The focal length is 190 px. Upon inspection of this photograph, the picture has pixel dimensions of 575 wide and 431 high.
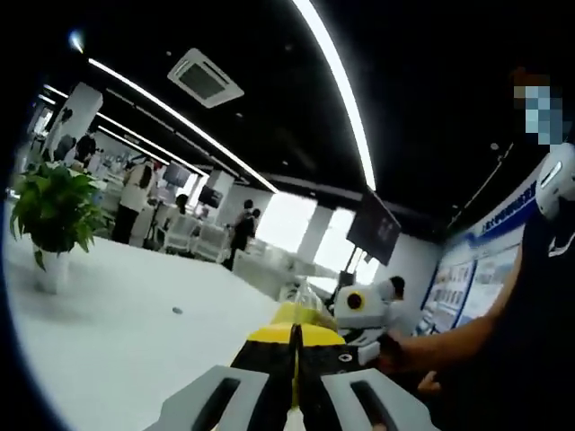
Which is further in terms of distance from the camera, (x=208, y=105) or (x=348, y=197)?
(x=348, y=197)

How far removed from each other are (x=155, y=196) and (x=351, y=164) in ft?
11.556

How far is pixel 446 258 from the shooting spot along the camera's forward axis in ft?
10.370

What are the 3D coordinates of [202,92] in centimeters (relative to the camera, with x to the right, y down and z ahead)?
(-122.3, -183.1, 171.6)

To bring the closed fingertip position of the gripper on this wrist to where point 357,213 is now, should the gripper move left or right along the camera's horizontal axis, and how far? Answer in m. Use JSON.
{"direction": "right", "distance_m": 0.329}

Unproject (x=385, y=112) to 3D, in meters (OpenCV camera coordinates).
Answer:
(0.996, -1.372, 1.647)

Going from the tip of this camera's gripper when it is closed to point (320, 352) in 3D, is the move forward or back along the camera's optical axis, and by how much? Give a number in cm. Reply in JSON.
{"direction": "back", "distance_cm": 5.1}

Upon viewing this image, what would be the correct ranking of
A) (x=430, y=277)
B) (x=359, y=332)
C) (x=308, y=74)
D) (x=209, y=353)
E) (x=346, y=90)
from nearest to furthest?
(x=359, y=332) < (x=209, y=353) < (x=346, y=90) < (x=308, y=74) < (x=430, y=277)

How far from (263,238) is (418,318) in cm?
480.4

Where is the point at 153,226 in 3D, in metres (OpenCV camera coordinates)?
(-2.485, -0.137, 2.596)

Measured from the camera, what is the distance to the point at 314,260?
197.26 inches

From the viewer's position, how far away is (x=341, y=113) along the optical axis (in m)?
1.987

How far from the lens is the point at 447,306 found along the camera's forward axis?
208.6 cm

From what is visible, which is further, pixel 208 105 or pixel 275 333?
pixel 208 105

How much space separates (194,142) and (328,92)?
434.7 centimetres

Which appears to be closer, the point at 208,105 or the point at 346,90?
the point at 346,90

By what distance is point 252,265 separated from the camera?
1373 millimetres

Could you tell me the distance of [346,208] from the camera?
5083mm

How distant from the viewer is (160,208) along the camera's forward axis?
2.683 m

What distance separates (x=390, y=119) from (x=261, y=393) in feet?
8.005

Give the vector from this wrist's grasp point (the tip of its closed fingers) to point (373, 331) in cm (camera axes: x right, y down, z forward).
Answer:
(10.5, 8.1, 9.5)

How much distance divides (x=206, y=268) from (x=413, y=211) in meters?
3.922

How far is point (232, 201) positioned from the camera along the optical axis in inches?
256.73

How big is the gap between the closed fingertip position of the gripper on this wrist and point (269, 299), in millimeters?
1064

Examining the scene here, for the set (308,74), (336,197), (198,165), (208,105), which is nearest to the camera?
(308,74)

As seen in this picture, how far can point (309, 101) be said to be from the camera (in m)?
1.929

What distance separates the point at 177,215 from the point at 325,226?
3772 mm
